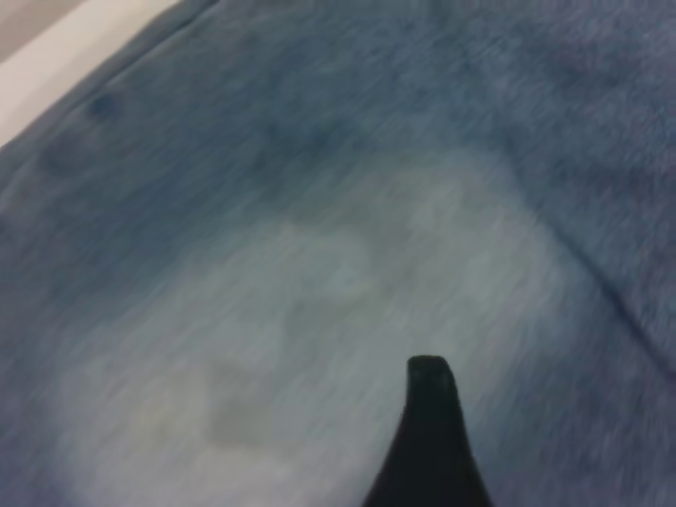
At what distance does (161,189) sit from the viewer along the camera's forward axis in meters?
0.231

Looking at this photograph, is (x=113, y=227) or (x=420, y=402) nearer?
(x=420, y=402)

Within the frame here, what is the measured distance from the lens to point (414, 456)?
9.0 centimetres

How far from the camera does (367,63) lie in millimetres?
233

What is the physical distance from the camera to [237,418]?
228 mm

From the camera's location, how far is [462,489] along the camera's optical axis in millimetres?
82

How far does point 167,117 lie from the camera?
0.232 m

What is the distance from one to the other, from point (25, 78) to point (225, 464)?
156mm

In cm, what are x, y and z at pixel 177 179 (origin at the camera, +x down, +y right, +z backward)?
(-2.9, -6.0, -23.1)

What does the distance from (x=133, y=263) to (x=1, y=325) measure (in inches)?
2.01

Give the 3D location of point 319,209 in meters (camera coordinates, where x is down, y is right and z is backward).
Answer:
(-0.019, -0.009, -0.231)

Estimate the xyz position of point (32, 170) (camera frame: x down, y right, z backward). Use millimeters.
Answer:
(-32, -111, -231)

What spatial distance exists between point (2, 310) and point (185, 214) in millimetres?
72

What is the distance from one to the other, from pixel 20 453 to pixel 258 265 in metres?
0.107

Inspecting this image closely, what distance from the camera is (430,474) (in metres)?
0.086

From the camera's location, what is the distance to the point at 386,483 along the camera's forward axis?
0.274 ft

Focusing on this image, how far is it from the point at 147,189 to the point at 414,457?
0.170m

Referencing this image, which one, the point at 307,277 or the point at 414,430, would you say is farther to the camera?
the point at 307,277

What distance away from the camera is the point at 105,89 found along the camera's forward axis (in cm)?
23.0

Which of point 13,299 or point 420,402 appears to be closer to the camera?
point 420,402

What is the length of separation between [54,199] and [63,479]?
0.323ft
